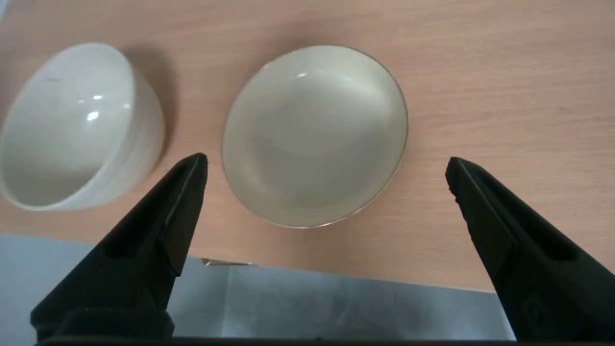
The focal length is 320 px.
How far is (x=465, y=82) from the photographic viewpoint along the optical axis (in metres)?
0.229

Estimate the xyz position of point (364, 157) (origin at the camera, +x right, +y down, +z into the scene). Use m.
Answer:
(0.045, -0.011, 0.239)

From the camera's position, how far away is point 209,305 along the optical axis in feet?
3.320

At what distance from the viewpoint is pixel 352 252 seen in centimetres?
23.3

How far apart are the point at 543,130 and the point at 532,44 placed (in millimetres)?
63

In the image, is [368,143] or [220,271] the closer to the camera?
[368,143]

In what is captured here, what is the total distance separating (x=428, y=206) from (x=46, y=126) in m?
0.356

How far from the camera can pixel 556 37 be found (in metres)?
0.214

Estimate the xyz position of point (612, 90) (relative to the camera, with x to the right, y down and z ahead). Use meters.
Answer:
(0.195, -0.051, 0.198)

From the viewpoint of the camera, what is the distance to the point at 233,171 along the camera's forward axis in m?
0.253

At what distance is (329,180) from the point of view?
243 millimetres

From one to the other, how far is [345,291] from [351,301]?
0.032 m

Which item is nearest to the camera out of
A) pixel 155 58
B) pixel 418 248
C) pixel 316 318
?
pixel 418 248

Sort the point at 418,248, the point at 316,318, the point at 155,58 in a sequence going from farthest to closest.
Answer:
the point at 316,318
the point at 155,58
the point at 418,248

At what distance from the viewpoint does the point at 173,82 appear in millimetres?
333

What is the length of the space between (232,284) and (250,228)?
36.49 inches

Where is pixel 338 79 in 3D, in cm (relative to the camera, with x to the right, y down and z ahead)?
(2.7, -7.6, 25.9)

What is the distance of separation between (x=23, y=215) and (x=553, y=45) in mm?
550

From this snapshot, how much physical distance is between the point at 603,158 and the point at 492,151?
0.061 meters

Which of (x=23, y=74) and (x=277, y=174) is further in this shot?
(x=23, y=74)

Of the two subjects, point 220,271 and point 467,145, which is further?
point 220,271

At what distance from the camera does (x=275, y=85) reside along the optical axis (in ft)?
0.885

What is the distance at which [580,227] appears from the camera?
191 millimetres
